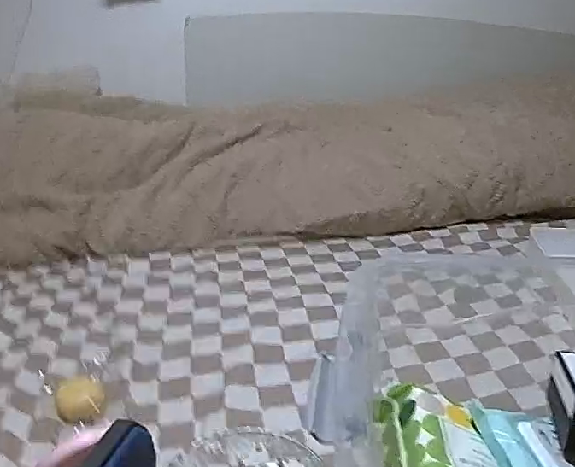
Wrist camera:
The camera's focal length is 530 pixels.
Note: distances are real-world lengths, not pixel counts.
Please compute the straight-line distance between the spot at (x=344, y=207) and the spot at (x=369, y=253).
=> approx. 101 millimetres
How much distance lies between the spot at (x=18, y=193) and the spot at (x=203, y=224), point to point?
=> approx. 350 millimetres
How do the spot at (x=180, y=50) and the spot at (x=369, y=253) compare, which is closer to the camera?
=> the spot at (x=369, y=253)
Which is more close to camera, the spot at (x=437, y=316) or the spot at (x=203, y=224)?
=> the spot at (x=437, y=316)
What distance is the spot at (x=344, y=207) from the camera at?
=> approx. 917 millimetres
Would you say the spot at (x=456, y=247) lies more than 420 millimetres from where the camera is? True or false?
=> true
